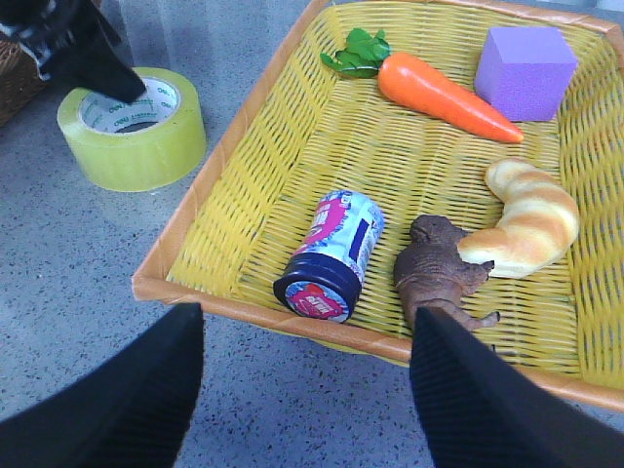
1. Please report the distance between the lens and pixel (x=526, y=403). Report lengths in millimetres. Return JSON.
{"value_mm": 74}
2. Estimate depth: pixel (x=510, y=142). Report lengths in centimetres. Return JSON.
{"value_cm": 41.6}
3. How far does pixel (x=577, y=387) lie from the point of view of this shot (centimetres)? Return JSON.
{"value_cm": 21.1}
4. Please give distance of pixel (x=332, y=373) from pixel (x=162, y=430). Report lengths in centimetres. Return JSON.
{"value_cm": 21.8}
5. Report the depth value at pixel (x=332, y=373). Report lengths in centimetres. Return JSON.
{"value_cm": 29.5}
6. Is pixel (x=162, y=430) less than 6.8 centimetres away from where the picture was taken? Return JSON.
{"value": false}
